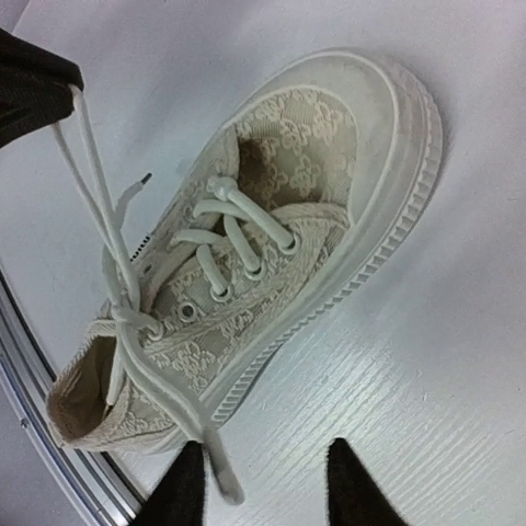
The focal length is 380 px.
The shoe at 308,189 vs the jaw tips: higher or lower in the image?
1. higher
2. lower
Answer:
1. higher
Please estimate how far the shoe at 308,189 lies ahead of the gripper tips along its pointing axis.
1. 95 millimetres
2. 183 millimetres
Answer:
1. 95 millimetres
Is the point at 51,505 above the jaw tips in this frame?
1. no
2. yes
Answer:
1. no
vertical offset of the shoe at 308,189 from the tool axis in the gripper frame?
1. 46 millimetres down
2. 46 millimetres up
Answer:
2. 46 millimetres up
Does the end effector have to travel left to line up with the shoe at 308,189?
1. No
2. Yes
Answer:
1. No
